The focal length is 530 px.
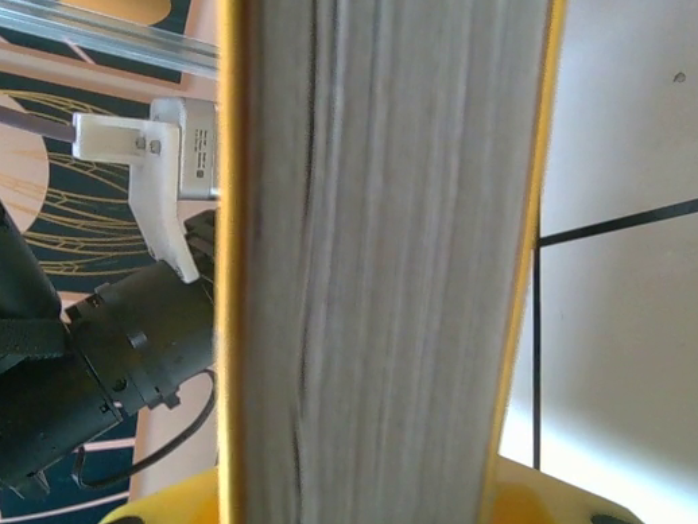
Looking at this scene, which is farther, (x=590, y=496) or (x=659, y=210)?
(x=659, y=210)

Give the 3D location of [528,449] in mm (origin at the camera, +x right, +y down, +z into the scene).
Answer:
(69, 72, 202)

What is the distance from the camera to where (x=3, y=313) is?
0.620 feet

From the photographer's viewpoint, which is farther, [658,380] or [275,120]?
[658,380]

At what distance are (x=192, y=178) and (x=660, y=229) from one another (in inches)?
7.12

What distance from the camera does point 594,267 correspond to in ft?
0.603

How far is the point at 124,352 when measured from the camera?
0.231m

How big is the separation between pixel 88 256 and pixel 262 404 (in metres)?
0.812

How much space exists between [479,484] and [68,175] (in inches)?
33.48

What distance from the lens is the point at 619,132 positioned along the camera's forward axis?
0.593 ft

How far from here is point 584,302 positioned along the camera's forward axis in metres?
0.186

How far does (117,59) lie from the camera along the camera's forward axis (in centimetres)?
82.4

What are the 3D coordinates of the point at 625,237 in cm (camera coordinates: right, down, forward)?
(9.1, -0.8, 17.3)

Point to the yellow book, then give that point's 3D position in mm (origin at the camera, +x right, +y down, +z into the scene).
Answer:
(380, 274), at (3, 1, 47)

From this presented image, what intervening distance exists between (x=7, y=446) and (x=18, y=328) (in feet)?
0.176

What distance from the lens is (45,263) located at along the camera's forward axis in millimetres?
747

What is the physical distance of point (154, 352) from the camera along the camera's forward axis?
0.236 meters

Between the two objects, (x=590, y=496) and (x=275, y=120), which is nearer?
(x=275, y=120)
